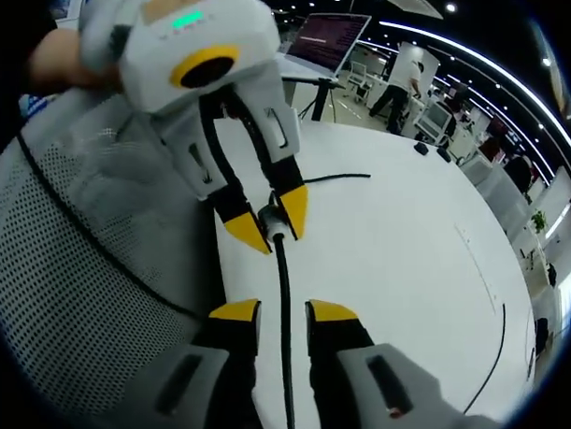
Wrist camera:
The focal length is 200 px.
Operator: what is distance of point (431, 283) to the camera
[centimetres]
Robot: ~26.3 centimetres
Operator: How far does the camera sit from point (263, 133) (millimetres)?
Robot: ~113 millimetres
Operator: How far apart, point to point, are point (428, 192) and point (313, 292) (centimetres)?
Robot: ~46.2 centimetres
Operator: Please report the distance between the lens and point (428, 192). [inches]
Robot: ~17.8 inches
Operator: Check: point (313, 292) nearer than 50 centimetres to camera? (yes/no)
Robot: yes
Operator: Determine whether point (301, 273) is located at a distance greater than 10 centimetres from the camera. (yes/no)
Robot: yes
